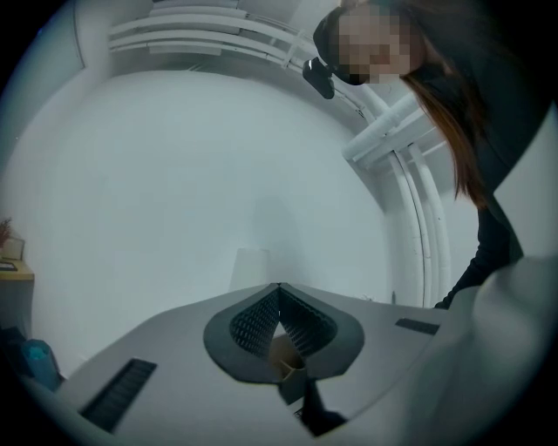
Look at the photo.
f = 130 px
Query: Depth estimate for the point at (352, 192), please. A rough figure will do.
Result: It's roughly 96 centimeters from the lens.
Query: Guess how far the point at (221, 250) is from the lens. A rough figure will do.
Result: The point at (221, 250) sits about 50 centimeters away.
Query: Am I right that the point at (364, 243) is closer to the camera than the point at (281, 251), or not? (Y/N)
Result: N.
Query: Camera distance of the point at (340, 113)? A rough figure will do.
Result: Roughly 139 centimeters from the viewpoint.
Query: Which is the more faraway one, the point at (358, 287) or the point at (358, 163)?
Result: The point at (358, 163), it's more distant.
